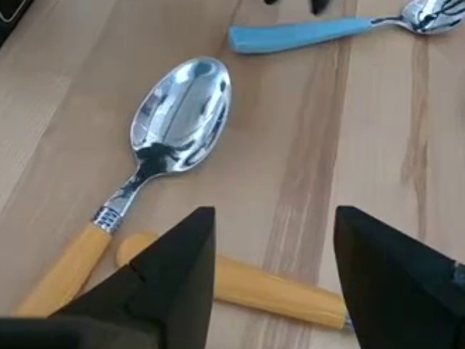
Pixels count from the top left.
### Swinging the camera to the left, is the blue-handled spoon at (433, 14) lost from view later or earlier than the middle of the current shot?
Earlier.

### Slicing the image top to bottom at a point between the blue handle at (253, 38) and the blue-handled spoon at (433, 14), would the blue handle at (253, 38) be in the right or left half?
Left.

